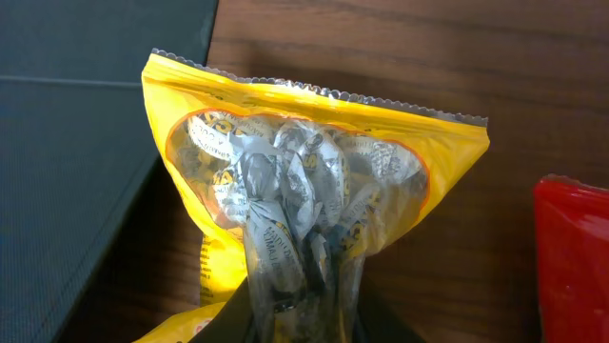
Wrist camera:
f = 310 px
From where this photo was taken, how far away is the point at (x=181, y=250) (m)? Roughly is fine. 0.13
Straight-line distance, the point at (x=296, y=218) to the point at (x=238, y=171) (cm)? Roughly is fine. 2
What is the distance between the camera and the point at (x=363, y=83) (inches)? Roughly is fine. 5
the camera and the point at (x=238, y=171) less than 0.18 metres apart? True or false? true
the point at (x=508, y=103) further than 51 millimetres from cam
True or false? true
